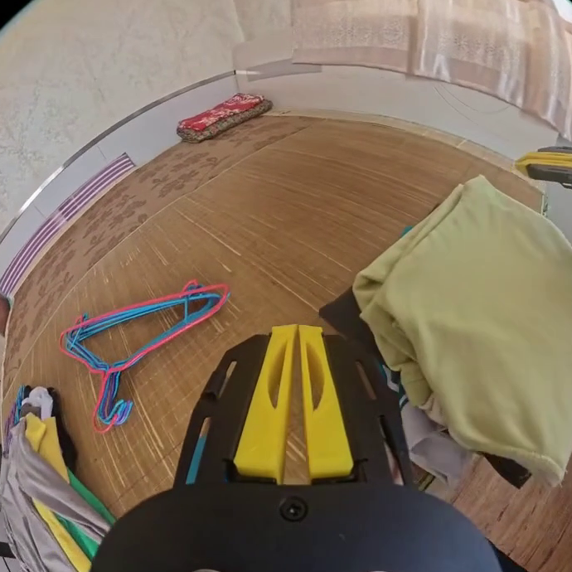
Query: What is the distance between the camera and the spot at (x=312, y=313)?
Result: 36.5 cm.
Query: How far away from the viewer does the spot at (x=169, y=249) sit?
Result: 57.4 cm.
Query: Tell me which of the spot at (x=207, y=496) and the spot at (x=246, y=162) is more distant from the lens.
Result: The spot at (x=246, y=162).
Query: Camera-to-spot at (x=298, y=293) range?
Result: 39.6 cm.
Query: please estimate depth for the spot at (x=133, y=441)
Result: 28.2 cm.
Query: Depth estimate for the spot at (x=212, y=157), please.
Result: 97.5 cm.
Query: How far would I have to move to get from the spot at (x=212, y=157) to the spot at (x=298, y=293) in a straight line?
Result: 90.6 cm.
